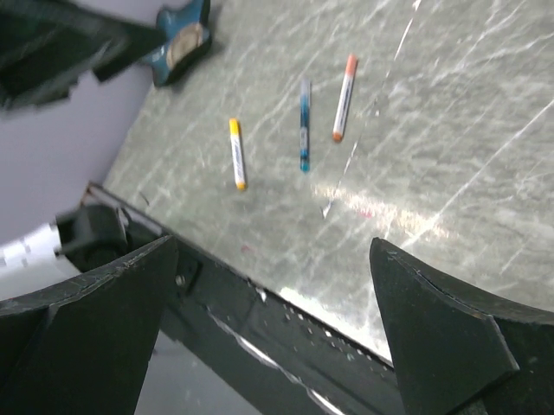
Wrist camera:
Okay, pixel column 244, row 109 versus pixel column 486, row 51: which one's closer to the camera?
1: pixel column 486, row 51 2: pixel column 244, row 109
1

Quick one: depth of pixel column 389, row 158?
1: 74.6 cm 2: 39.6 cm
2

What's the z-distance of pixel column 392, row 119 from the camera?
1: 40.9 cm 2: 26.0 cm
1

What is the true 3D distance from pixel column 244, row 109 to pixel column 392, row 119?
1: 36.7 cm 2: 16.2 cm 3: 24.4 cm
3

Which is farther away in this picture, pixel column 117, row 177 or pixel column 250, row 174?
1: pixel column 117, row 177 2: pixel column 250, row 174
1

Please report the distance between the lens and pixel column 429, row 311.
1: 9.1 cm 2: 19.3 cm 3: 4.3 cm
1

